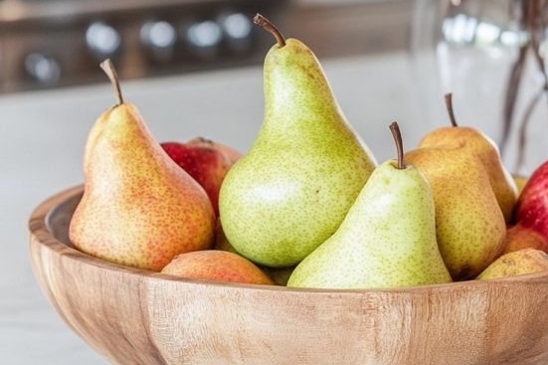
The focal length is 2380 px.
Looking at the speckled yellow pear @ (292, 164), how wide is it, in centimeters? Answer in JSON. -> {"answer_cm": 6.4}
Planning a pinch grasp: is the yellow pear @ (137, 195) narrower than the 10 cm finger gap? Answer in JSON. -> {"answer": true}
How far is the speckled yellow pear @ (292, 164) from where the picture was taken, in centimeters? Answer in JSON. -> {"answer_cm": 120.4}
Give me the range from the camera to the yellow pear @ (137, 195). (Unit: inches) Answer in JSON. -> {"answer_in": 47.8}
